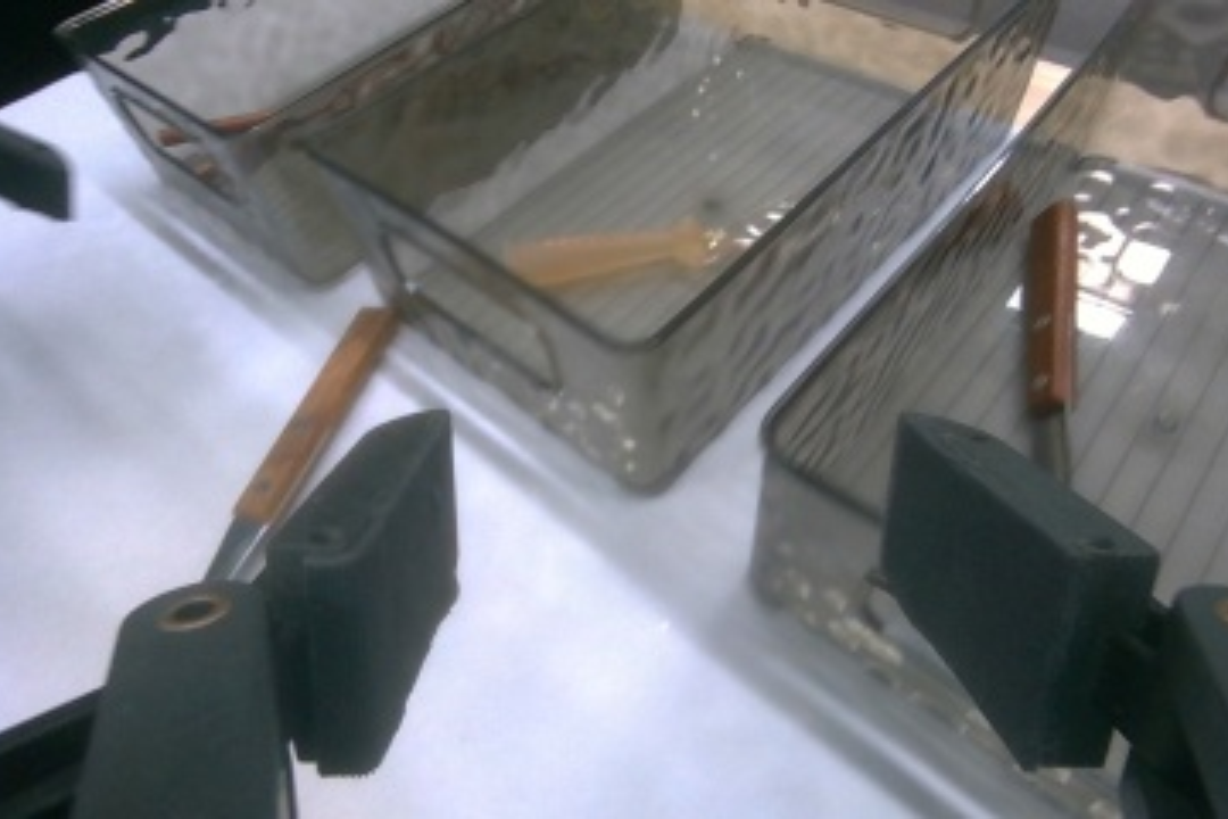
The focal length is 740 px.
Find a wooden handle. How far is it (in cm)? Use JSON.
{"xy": [318, 414], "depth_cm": 26.5}
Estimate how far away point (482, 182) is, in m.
0.318
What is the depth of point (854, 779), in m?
0.191
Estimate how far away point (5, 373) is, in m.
0.306
